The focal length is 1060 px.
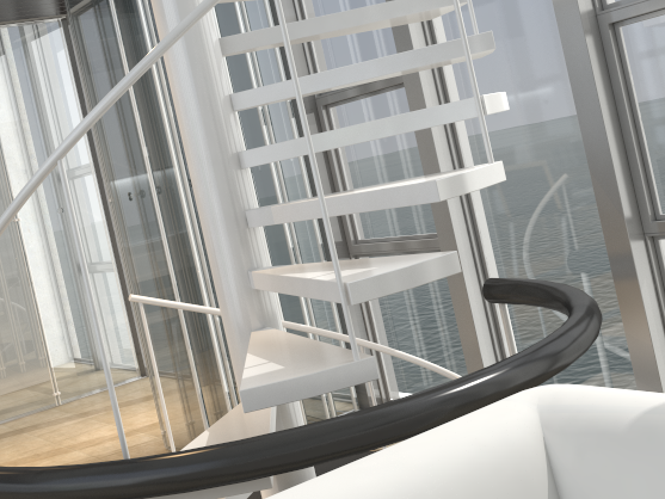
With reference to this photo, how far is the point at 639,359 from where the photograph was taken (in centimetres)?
396

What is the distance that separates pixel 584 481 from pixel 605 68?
2030mm

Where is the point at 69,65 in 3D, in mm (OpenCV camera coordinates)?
(-1904, -1336, 7500)

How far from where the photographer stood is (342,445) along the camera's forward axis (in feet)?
8.50

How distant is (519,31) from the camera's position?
418 centimetres

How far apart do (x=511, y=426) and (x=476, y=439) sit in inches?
3.8

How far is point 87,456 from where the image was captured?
5723 mm

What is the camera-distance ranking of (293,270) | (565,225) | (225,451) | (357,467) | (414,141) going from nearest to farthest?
(357,467) < (225,451) < (293,270) < (565,225) < (414,141)

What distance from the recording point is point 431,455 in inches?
85.8

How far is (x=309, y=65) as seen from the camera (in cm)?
531

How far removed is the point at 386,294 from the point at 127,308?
17.1 feet

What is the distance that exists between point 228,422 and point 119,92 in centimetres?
113

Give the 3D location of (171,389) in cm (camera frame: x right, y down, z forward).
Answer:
(-80, 69, 525)

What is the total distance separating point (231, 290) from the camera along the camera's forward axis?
11.7 feet

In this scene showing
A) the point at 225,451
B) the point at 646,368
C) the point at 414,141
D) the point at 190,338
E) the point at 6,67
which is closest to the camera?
the point at 225,451

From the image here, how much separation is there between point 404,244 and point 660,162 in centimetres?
150

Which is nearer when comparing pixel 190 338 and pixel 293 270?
pixel 293 270

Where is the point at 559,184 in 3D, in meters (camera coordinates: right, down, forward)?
(0.88, -0.26, 4.21)

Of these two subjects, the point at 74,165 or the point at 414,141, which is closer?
the point at 414,141

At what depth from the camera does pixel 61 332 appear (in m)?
7.35

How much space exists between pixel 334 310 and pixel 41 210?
9.39 ft

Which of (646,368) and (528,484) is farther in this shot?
(646,368)

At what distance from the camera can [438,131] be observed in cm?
458
